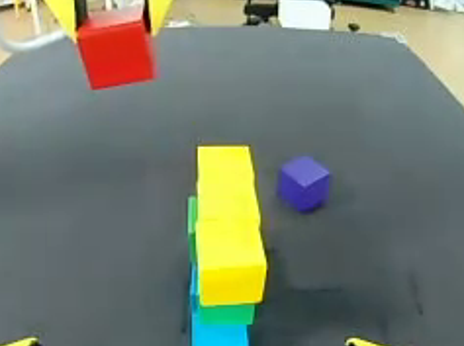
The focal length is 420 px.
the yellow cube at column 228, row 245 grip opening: 0.029 metres.
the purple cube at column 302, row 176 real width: 0.044 metres.
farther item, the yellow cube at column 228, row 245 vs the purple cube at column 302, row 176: The purple cube.
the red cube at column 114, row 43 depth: 0.174 metres.
